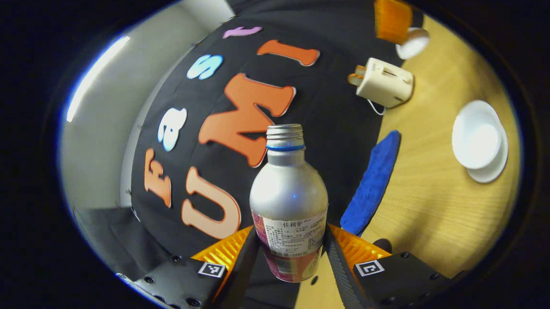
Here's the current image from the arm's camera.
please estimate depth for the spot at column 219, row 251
8.1 cm

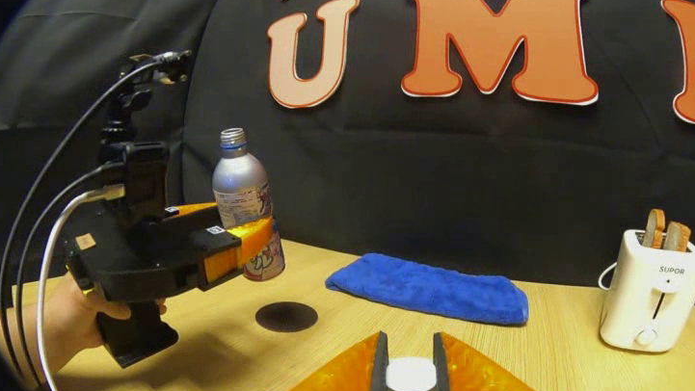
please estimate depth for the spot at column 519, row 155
45.3 cm

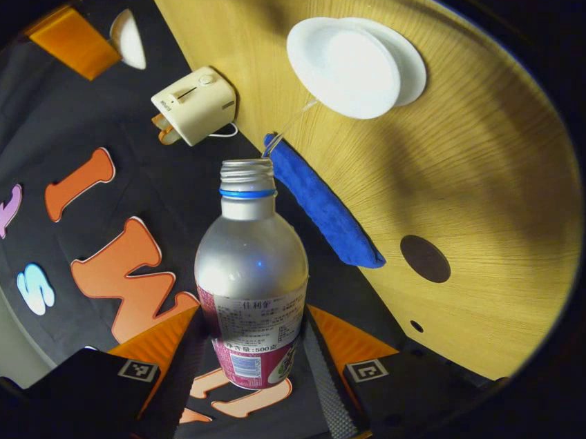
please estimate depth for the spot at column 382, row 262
36.7 cm

